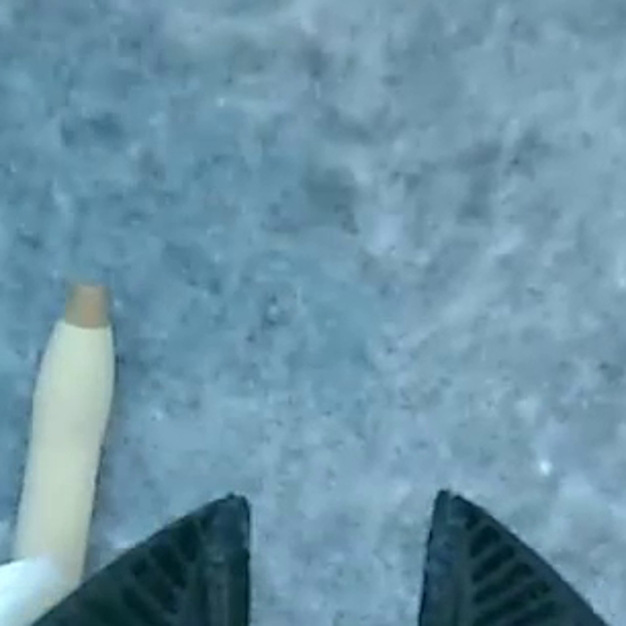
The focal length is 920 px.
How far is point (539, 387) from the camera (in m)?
0.13
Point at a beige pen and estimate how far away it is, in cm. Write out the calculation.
Pixel: (74, 383)
Endpoints: (32, 431), (100, 442)
Size in pixels = √((100 - 32)² + (442 - 431)²) = 69 px
Physical size ≈ 1.0 cm
Distance = focal length × physical size / size in pixels = 920 × 1.0 / 69 = 13.3 cm
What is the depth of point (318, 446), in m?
0.14
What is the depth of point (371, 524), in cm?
14.4
